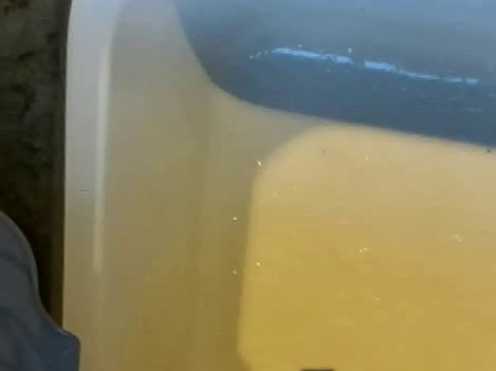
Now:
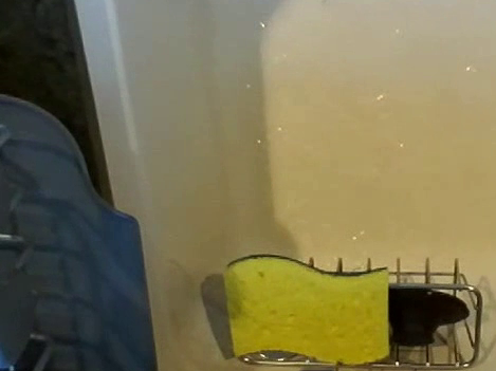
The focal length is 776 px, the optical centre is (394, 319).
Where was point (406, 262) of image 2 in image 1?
out of view
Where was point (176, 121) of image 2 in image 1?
[150, 242]
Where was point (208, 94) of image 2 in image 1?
[192, 220]
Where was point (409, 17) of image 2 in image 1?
[404, 180]
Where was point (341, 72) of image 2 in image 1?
[328, 220]
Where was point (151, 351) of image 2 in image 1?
out of view
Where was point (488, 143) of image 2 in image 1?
[464, 311]
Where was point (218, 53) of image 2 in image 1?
[210, 183]
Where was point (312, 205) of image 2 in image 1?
[278, 344]
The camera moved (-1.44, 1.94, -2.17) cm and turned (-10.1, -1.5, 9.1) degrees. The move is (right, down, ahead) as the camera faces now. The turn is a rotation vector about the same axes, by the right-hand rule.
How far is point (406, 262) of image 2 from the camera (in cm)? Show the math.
Match in image 1: out of view, so can't triangulate
Depth by eye ≈ 71.2 cm
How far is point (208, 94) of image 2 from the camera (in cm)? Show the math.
Match in image 1: (192, 220)
Lens distortion: small
Corrected for the turn = (192, 220) rotated by (10.1, 1.5, -9.1) degrees = (182, 111)
Shift in x = 182 − 208 = -26 px
Pixels from centre = 182 − 394 = -212 px
Depth = (focal length × move right − pixels from centre × move ahead) / shift = (776 × (-1.44) − (-212) × (-2.17)) / (-26) = (-1117.44 − 460.04) / (-26) = -1577.48 / (-26) = 60.7 cm
